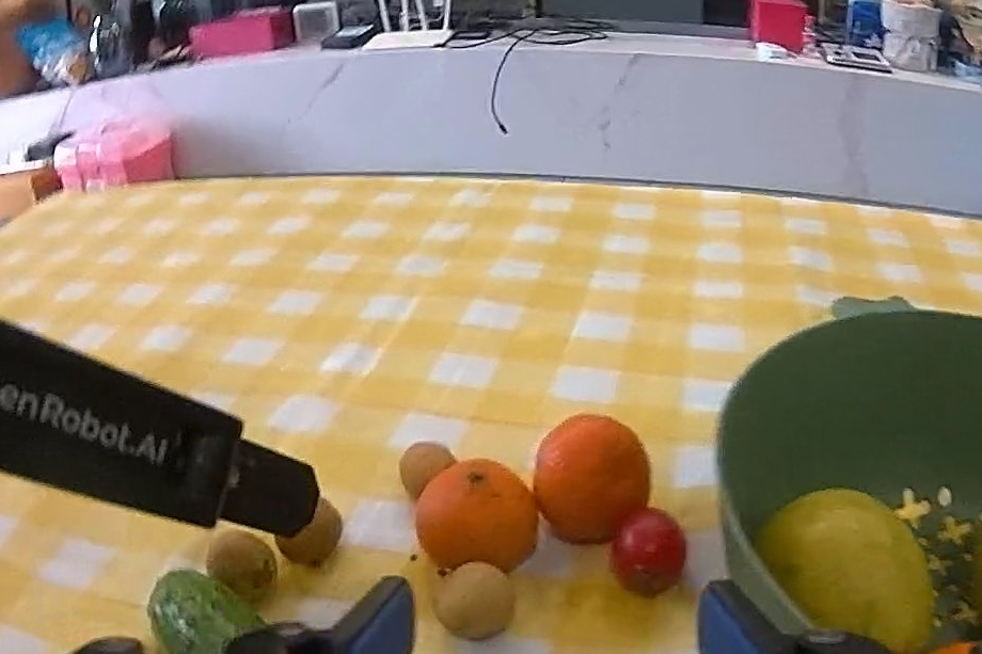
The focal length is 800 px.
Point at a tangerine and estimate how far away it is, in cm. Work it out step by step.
Location: (590, 461)
Endpoints: (592, 414), (592, 543)
Apparent span = 543 - 414 = 129 px
Real span ≈ 4.8 cm
Distance = focal length · real span / apparent span = 800 · 4.8 / 129 = 29.8 cm
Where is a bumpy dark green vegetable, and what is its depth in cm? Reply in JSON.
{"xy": [199, 615], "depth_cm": 22.9}
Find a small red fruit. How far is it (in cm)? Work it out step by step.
Location: (650, 547)
Endpoints: (635, 592), (662, 512)
Apparent span = √((662 - 635)² + (592 - 512)²) = 84 px
Real span ≈ 3.0 cm
Distance = focal length · real span / apparent span = 800 · 3.0 / 84 = 28.6 cm
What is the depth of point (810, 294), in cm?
47.2
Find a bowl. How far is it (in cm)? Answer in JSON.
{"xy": [887, 398], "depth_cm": 29.4}
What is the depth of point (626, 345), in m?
0.427
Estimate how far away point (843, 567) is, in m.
0.219
